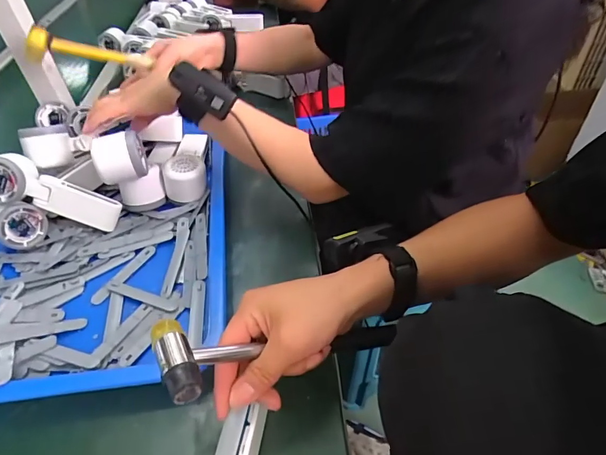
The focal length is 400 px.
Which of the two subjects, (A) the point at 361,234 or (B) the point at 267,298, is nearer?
(B) the point at 267,298

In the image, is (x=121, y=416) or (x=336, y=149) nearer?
(x=121, y=416)

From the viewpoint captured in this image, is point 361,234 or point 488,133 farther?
point 488,133

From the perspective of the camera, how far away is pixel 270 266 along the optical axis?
483 millimetres

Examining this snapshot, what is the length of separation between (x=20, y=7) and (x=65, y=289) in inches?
18.31

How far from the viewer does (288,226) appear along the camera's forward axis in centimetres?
54.3

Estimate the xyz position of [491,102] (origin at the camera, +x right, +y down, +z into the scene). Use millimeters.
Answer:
(202, -135, 442)

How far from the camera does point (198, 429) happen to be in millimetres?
351

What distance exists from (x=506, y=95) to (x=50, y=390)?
53.7cm

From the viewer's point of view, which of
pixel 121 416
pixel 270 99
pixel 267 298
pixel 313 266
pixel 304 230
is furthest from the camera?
pixel 270 99

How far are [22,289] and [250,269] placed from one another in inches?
10.44

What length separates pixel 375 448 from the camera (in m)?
0.581

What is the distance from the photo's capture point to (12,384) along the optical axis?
1.117 ft

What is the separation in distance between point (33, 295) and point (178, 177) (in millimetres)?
220

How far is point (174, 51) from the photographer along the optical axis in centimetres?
59.6

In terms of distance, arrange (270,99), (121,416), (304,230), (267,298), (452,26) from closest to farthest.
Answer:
(267,298)
(121,416)
(452,26)
(304,230)
(270,99)

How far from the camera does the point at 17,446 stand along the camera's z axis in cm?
33.7

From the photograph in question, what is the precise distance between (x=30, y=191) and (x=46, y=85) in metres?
0.289

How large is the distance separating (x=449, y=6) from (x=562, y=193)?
21.4 cm

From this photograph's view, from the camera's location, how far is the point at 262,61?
737mm

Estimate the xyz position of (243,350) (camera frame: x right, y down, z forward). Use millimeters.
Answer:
(-46, 94, 302)

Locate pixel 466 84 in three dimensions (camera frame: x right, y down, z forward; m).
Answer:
(0.162, -0.143, 0.407)

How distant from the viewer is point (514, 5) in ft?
1.256
